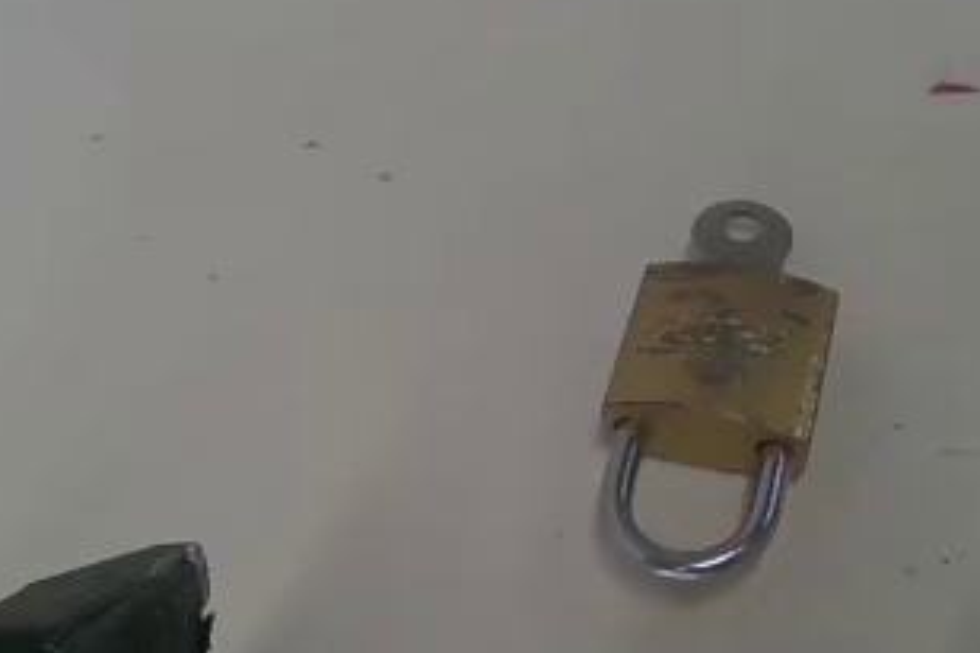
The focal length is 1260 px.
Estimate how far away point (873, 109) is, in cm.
17.7
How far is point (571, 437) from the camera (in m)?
0.153
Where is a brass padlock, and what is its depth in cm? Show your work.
Location: (723, 342)
Edge pixels: (618, 363), (813, 421)
Size in pixels = sqrt((813 - 618)**2 + (421 - 363)**2) = 203 px
Real size ~ 2.3 cm
Distance = focal length * real size / size in pixels = 1260 * 2.3 / 203 = 14.3 cm
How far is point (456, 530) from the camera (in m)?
0.147
